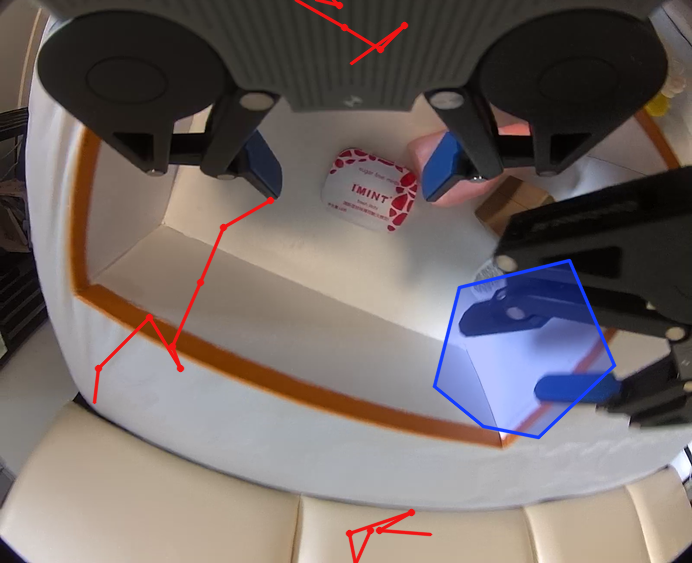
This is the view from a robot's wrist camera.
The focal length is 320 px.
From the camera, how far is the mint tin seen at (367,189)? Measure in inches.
The range from the camera to the mint tin seen at (367,189) is 8.3 inches.

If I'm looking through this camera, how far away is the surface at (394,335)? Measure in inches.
The estimated depth of the surface at (394,335) from the camera is 10.4 inches.

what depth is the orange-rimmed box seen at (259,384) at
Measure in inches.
In this image, the depth of the orange-rimmed box seen at (259,384) is roughly 6.7 inches.

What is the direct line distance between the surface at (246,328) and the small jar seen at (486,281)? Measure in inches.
The estimated distance from the small jar seen at (486,281) to the surface at (246,328) is 7.6 inches.

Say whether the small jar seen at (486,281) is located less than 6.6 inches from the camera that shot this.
No

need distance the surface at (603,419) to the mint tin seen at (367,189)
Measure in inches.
Straight-line distance, the surface at (603,419) to the mint tin seen at (367,189): 20.8 inches.

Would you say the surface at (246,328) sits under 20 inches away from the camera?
Yes

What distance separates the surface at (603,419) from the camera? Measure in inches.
The surface at (603,419) is at a depth of 14.4 inches.

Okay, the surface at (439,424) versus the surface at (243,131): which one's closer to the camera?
Of the surface at (439,424) and the surface at (243,131), the shallower in depth is the surface at (243,131).

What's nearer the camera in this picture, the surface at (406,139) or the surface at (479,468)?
Depth-wise, of the surface at (406,139) and the surface at (479,468), the nearer is the surface at (406,139).

